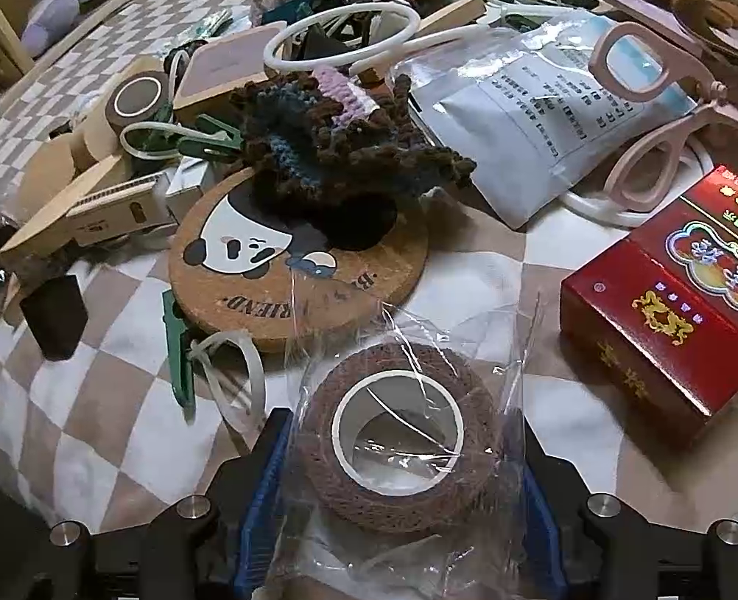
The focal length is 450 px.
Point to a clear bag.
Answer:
[397, 439]

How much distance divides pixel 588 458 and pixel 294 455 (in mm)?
74

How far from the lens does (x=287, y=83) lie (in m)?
0.147

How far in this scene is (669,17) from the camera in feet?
0.582

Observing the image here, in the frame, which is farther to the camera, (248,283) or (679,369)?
(248,283)

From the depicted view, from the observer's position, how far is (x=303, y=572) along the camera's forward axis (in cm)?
10.7

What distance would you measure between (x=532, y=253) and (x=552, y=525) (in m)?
0.098

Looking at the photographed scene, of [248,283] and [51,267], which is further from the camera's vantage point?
[51,267]

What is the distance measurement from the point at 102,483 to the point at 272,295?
0.316 feet

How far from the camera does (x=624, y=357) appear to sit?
0.102 metres

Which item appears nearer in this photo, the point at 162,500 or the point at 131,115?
the point at 162,500

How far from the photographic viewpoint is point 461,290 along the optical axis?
0.474 ft

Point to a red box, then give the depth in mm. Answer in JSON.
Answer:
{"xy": [698, 281], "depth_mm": 99}

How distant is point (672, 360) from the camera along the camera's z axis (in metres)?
0.090

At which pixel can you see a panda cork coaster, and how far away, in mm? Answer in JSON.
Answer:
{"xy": [300, 261], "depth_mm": 153}

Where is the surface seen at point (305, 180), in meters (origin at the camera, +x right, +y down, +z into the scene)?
(-0.023, -0.042, 0.156)

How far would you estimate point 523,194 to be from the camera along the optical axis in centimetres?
15.0

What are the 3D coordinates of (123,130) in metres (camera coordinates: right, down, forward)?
(-0.131, -0.089, 0.204)

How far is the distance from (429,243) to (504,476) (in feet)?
0.297

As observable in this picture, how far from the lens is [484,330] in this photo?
133mm
